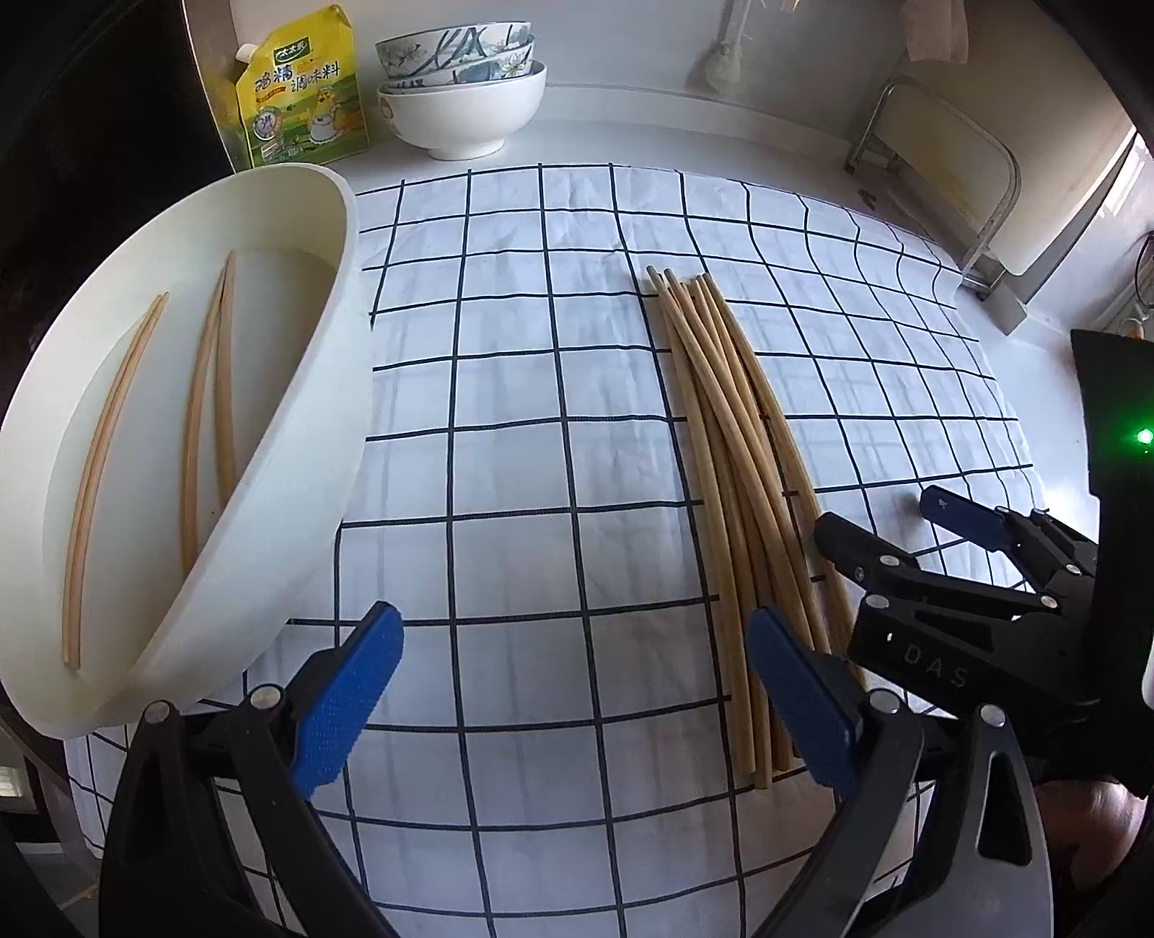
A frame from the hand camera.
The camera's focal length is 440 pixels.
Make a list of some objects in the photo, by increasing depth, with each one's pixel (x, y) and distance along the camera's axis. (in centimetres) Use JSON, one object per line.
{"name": "wooden chopstick", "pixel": [226, 471], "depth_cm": 13.4}
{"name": "wooden chopstick", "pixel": [839, 615], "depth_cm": 15.1}
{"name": "wooden chopstick", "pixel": [698, 419], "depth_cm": 18.1}

